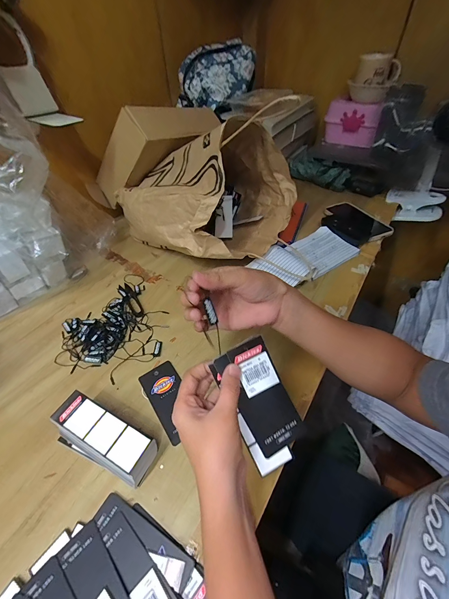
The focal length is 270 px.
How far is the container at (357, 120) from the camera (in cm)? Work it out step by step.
Edges: (324, 120), (379, 120)
Real span: about 16.2 cm
Span in pixels = 379 - 324 = 55 px
Distance = focal length * real span / span in pixels = 270 * 16.2 / 55 = 79.5 cm
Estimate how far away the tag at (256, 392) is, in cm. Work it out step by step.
Edges: (233, 348), (282, 447)
Real span: about 10.8 cm
Span in pixels = sqrt((282 - 233)^2 + (447 - 348)^2) = 110 px
Distance = focal length * real span / span in pixels = 270 * 10.8 / 110 = 26.5 cm
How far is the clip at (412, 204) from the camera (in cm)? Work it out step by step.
Edges: (385, 197), (446, 199)
Real span: about 16.3 cm
Span in pixels = sqrt((446 - 385)^2 + (199 - 197)^2) = 61 px
Distance = focal length * real span / span in pixels = 270 * 16.3 / 61 = 72.1 cm
